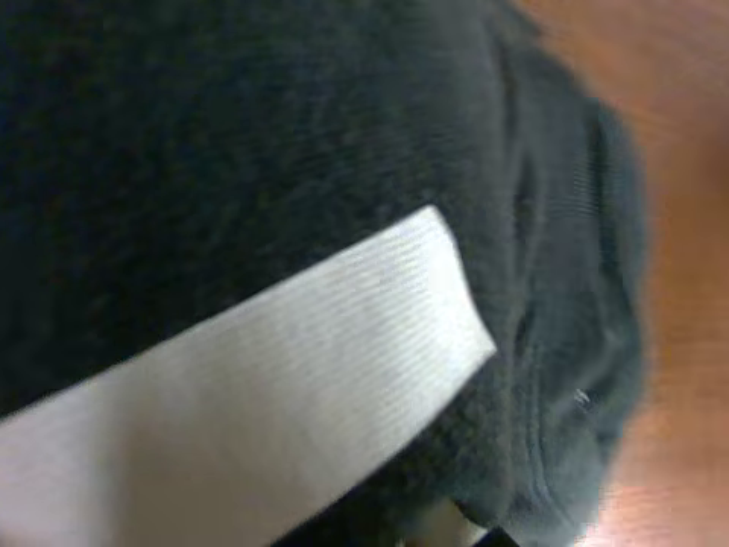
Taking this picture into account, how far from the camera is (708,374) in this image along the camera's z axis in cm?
34.4

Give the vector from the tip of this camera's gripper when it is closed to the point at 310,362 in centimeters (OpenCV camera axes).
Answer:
(-1.7, -1.0, 4.1)

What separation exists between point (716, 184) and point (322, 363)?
346mm

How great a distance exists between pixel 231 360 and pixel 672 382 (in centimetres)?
32.3

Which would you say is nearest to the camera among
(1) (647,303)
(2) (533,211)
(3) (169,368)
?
(3) (169,368)

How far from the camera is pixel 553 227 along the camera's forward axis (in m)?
0.29

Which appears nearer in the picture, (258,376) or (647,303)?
(258,376)

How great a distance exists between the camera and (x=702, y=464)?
344 mm

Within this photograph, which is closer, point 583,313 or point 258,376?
point 258,376

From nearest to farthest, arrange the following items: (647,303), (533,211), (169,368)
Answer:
1. (169,368)
2. (533,211)
3. (647,303)

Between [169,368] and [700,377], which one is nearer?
[169,368]

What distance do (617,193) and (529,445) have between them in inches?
6.56

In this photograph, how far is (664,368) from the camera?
32.7cm

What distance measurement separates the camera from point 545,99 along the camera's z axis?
287mm

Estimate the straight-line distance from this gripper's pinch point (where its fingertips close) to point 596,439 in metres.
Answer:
0.26

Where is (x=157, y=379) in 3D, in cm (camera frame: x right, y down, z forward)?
(-5.1, 2.6, 12.3)

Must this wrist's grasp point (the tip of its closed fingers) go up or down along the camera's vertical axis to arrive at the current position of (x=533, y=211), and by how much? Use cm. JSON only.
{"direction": "up", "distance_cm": 7.0}

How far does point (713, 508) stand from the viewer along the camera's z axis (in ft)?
1.15

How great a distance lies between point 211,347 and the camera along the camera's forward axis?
0.422 feet

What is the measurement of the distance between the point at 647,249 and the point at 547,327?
9.5cm

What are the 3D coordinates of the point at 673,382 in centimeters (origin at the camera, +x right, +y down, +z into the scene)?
(21.4, 7.5, 33.1)

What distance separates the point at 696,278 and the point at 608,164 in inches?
4.42

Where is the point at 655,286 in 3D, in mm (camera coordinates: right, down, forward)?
(195, 9, 322)

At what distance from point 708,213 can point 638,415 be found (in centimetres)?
15.2

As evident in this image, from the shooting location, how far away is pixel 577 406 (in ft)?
0.97

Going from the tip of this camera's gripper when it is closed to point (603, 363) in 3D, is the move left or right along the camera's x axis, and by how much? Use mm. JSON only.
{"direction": "right", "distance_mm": 148}

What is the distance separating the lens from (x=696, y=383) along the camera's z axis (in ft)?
1.11
